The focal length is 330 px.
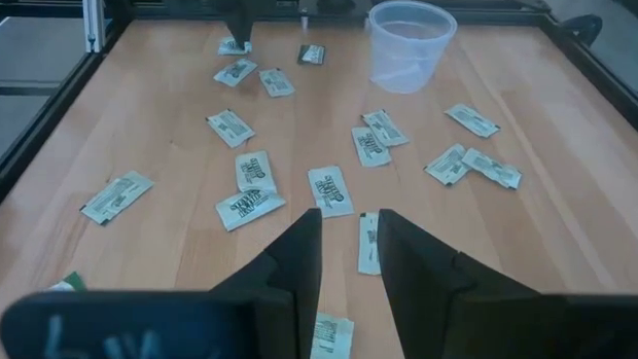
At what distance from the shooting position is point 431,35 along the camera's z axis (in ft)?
1.462

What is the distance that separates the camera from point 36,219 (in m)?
0.311

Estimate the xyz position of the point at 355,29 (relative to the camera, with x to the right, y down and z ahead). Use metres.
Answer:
(0.061, -0.252, 0.561)

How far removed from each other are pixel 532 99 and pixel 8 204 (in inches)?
24.36

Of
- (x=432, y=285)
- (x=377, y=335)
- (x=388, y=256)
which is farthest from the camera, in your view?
(x=377, y=335)

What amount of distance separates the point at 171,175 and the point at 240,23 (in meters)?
0.239

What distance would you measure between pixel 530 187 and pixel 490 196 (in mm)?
49

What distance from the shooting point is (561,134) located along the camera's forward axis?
409 millimetres

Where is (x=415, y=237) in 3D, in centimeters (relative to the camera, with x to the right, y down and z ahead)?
(2.4, 1.4, 8.4)

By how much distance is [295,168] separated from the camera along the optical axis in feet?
1.184

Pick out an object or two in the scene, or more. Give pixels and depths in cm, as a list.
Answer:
- packet (368,243): 30.4 cm

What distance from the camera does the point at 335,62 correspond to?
0.497 meters

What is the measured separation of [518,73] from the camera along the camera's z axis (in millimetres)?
492

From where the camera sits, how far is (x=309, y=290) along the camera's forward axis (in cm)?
7.0

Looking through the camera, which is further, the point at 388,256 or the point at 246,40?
the point at 246,40

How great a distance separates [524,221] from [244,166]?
0.937ft

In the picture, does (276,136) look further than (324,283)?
Yes

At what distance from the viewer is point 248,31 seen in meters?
0.478
